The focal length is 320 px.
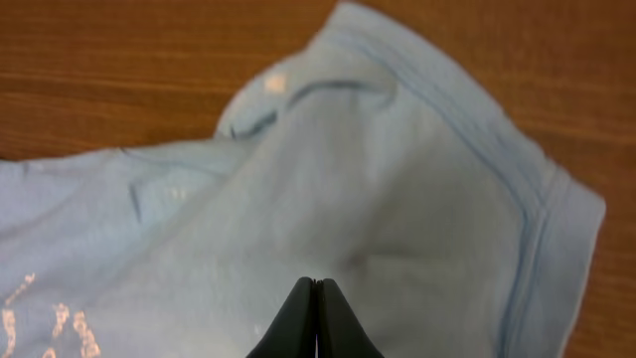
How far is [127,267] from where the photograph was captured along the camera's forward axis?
0.589ft

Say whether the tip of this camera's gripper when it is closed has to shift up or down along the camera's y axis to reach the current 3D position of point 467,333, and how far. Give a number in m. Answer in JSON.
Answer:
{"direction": "down", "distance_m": 0.034}

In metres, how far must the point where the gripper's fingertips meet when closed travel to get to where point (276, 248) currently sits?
0.069

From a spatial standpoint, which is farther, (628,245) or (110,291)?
(110,291)

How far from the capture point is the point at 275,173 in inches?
6.46

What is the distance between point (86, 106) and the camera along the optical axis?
0.208m

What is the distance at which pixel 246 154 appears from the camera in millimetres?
175

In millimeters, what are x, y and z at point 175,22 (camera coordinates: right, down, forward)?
(-89, -99, 204)

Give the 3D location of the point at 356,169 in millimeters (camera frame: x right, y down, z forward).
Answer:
(20, -4, 160)

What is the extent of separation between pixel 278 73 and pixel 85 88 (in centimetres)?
13.5

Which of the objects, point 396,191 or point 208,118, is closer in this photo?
point 396,191

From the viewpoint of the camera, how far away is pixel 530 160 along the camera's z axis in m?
0.148

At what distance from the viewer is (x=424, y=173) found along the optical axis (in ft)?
0.510

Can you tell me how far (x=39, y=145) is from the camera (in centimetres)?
21.1

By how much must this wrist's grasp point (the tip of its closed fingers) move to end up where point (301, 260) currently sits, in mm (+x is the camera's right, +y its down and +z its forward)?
(-6, 6, 64)

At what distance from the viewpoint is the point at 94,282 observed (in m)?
0.183

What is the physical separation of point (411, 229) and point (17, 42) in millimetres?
298

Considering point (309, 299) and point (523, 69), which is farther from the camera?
point (523, 69)

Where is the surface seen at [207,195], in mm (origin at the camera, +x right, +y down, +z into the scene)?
(-59, 10, 176)

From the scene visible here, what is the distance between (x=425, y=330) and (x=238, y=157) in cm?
12.6

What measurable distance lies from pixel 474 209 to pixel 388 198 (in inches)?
1.56

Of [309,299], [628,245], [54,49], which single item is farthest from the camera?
[54,49]

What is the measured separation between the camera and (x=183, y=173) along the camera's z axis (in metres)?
0.181

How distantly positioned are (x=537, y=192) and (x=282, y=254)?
0.122 m

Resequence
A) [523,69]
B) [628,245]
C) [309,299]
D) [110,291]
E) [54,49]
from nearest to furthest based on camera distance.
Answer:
[309,299]
[628,245]
[523,69]
[110,291]
[54,49]

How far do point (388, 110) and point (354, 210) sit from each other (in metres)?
0.053

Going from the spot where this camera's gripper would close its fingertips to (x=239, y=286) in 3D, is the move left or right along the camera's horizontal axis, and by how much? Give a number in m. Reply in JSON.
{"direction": "left", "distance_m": 0.038}
